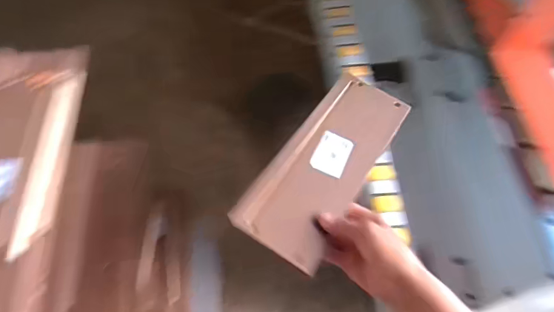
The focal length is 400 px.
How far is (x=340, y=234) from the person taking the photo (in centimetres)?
46.9

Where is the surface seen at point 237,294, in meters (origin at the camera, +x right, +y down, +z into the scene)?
(-0.122, 0.423, 1.224)

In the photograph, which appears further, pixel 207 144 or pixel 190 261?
pixel 207 144

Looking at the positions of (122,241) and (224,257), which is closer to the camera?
(122,241)

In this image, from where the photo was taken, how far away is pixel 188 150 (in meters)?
1.501

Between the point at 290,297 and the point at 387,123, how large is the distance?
82.5 centimetres

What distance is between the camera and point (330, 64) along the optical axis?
2.400ft

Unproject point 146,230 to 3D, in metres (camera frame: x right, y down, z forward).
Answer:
(-0.282, 0.160, 0.861)

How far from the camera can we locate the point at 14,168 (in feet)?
1.922

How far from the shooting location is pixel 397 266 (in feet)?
1.402

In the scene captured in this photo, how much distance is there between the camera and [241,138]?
1529mm

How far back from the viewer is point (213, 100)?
180.5 cm

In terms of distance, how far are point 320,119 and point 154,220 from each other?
0.507 m

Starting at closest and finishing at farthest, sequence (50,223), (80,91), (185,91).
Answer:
1. (50,223)
2. (80,91)
3. (185,91)

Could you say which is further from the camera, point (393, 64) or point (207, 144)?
point (207, 144)

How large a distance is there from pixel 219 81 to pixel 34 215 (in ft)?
4.717

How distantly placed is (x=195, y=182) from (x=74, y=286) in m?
0.625

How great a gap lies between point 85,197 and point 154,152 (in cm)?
72.3

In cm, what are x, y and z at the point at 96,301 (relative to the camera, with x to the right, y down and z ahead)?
(-33.3, 26.7, 73.3)

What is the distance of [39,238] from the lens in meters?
0.577

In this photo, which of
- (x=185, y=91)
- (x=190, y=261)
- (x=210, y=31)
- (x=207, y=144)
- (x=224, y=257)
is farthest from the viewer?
(x=210, y=31)

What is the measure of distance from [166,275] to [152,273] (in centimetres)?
5.0

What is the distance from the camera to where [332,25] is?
74.1 centimetres
